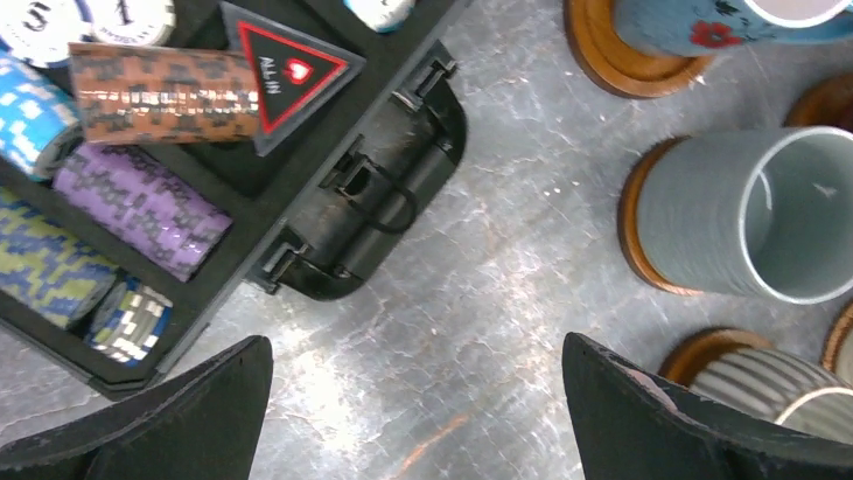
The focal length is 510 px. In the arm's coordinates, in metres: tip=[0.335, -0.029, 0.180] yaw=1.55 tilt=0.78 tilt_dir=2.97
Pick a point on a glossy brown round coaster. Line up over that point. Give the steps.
Glossy brown round coaster: at (826, 99)
Spot straight below the gripper: (376, 281)
Offset right in the image ≈ 0.312 m
Offset up in the image ≈ 0.119 m
Image right, in the arm's axes = (cos(yaw), sin(yaw)) = (cos(1.55), sin(1.55)) = (0.021, 1.000)
Image up, in the arm's axes = (-sin(yaw), cos(yaw)) = (-1.000, 0.021)
Move = offset right × image right + offset up × image up = 0.312 × (0.021, 1.000) + 0.119 × (-1.000, 0.021) = (-0.112, 0.314) m
Goal = tip + move = (0.335, -0.029) + (-0.112, 0.314) = (0.223, 0.285) m
Distance to move = √((-0.112)² + 0.314²) = 0.333 m
Lined up to begin with (within 0.02 m)? 0.333 ≥ 0.02, so no
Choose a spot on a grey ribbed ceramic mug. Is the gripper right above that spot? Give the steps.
Grey ribbed ceramic mug: at (764, 203)
Spot straight below the gripper: (376, 281)
Offset right in the image ≈ 0.261 m
Offset up in the image ≈ 0.047 m
Image right, in the arm's axes = (cos(yaw), sin(yaw)) = (cos(1.55), sin(1.55)) = (0.021, 1.000)
Image up, in the arm's axes = (-sin(yaw), cos(yaw)) = (-1.000, 0.021)
Move = offset right × image right + offset up × image up = 0.261 × (0.021, 1.000) + 0.047 × (-1.000, 0.021) = (-0.042, 0.262) m
Goal = tip + move = (0.335, -0.029) + (-0.042, 0.262) = (0.293, 0.233) m
Distance to move = √((-0.042)² + 0.262²) = 0.265 m
Lined up (within 0.02 m)? 0.265 ≥ 0.02, so no
